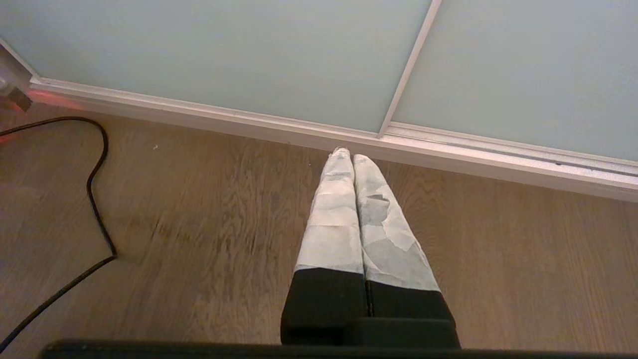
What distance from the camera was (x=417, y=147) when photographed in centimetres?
78.1

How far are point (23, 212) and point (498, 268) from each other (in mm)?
1098

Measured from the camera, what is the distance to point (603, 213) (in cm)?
84.1

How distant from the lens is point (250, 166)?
0.810 metres

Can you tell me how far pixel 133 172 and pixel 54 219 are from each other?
191mm

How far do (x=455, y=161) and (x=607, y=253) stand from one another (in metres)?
0.441

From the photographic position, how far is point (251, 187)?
0.786 metres

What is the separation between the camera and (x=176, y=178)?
781mm

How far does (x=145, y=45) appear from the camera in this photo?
63.1cm

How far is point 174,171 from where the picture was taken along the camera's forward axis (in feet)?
2.585

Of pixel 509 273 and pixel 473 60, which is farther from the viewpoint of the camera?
pixel 509 273

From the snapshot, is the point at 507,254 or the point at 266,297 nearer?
the point at 266,297

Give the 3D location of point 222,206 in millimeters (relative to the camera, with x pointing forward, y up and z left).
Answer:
(759, -58, 235)

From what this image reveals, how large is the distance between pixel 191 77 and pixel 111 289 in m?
0.480

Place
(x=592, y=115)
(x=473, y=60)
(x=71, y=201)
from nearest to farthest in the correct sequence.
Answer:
(x=473, y=60) → (x=592, y=115) → (x=71, y=201)

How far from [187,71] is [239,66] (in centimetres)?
12.7

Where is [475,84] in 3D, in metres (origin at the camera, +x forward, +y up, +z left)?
(0.598, 0.181, -0.287)

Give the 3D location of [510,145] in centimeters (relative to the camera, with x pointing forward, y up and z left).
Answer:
(75.8, 8.5, -44.6)

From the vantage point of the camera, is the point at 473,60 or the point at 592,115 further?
the point at 592,115

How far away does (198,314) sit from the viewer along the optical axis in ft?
2.155

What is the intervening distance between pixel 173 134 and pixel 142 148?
0.080 metres

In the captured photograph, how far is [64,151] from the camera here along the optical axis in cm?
78.9

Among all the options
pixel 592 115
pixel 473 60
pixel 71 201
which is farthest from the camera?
pixel 71 201
